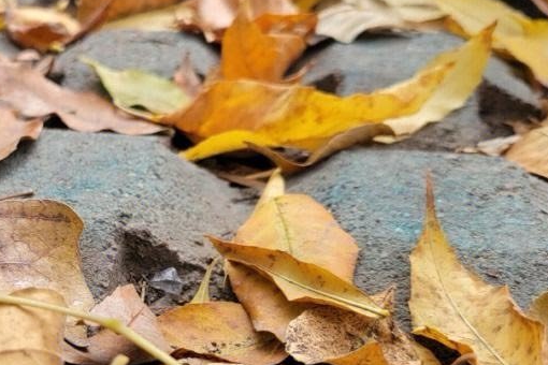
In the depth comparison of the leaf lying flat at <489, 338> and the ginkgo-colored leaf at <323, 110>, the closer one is the leaf lying flat.
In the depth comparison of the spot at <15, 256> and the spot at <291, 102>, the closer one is the spot at <15, 256>.
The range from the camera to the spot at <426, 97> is 0.409 m.
